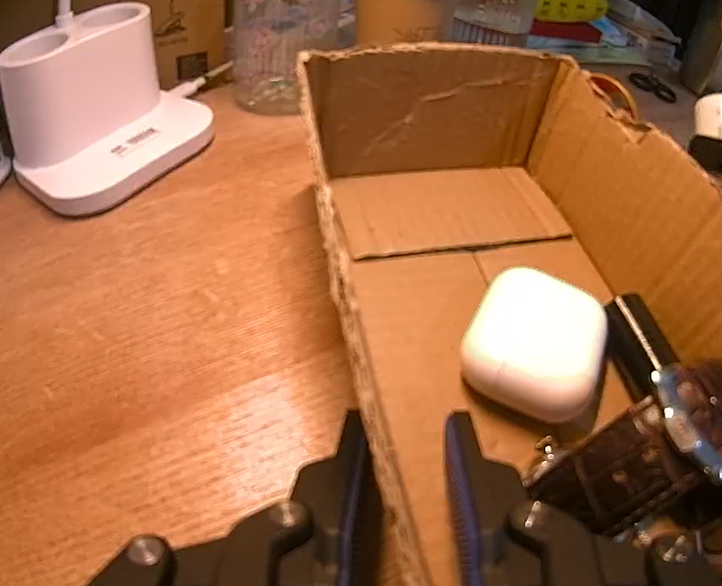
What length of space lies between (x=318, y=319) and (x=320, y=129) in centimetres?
8.5

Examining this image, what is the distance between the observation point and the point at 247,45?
23.1 centimetres

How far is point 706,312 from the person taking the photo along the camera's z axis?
0.128 meters

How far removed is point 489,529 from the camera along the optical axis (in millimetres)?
72

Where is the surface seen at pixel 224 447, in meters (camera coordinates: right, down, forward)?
(-0.041, 0.045, 0.128)

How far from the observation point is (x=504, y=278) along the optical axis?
15.0 cm

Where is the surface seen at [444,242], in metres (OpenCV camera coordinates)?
(0.034, -0.021, 0.190)

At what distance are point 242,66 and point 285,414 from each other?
0.204 metres

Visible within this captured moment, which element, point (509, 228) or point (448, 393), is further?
point (509, 228)

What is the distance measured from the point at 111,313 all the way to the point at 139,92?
137mm

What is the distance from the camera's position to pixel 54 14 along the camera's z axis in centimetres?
18.9

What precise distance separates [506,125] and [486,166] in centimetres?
2.5

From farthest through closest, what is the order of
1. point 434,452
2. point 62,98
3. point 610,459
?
1. point 62,98
2. point 434,452
3. point 610,459

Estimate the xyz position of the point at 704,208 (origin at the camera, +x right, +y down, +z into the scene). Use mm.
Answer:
(116, -30, 125)

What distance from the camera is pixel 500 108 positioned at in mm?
203

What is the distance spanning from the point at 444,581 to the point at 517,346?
0.070m

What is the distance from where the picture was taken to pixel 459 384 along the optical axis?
0.147 m

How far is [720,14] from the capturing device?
34.0 centimetres

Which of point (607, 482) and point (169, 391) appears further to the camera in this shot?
point (169, 391)

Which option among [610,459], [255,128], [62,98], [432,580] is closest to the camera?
[610,459]

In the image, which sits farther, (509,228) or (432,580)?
(509,228)

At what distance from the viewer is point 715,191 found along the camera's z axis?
0.393ft

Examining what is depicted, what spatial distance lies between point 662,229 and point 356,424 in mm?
132
